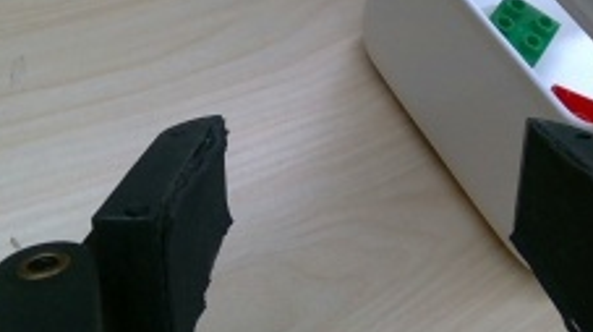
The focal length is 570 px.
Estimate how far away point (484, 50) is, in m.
0.195
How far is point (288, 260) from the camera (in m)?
0.225
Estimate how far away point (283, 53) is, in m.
0.278
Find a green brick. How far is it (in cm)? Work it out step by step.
Pixel: (528, 27)
Opposite edges: (501, 2), (545, 46)
Apparent size = √((545 - 501)² + (46 - 2)²) = 62 px
True size ≈ 3.1 cm
Distance = focal length × true size / apparent size = 570 × 3.1 / 62 = 28.5 cm
